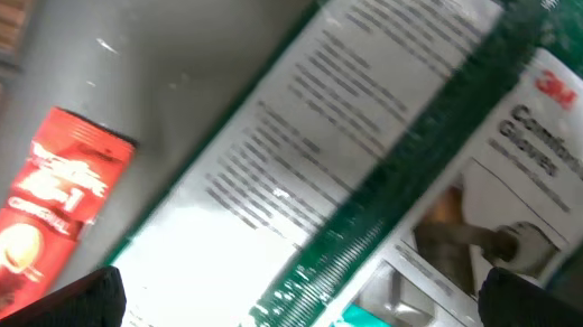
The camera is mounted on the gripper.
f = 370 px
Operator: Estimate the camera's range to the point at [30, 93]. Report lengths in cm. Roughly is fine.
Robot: 14 cm
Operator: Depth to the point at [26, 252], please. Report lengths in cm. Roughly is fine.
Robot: 14 cm
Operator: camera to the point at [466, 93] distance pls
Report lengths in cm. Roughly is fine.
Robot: 13 cm
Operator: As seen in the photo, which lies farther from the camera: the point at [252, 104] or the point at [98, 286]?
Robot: The point at [252, 104]
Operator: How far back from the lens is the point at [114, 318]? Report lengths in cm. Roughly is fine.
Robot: 9 cm
